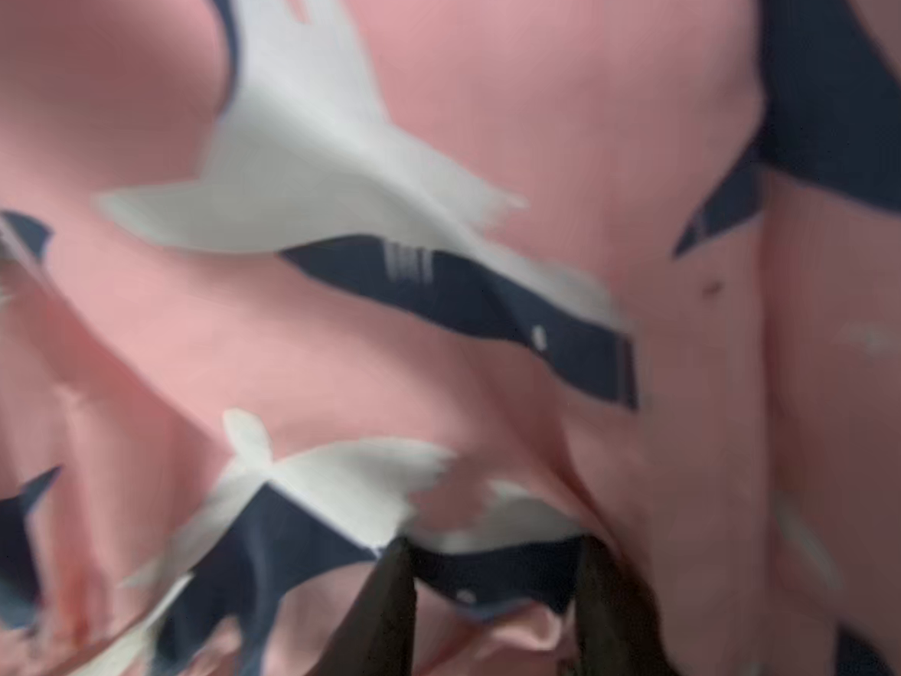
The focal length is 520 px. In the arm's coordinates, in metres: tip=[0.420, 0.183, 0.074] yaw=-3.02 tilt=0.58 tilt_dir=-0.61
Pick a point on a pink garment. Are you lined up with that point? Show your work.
Pink garment: at (298, 64)
Spot straight below the gripper: (498, 560)
Offset right in the picture ≈ -0.019 m
Offset up in the picture ≈ 0.080 m
Picture right, in the arm's axes = (cos(yaw), sin(yaw)) = (cos(-3.02), sin(-3.02)) = (-0.993, -0.121)
Picture up, in the arm's axes = (-sin(yaw), cos(yaw)) = (0.121, -0.993)
Move = offset right × picture right + offset up × picture up = -0.019 × (-0.993, -0.121) + 0.080 × (0.121, -0.993) = (0.029, -0.077) m
Target = tip + move = (0.420, 0.183) + (0.029, -0.077) = (0.449, 0.106) m
Distance to move = √(0.029² + (-0.077)²) = 0.082 m
Lined up (within 0.02 m)? 0.082 ≥ 0.02, so no
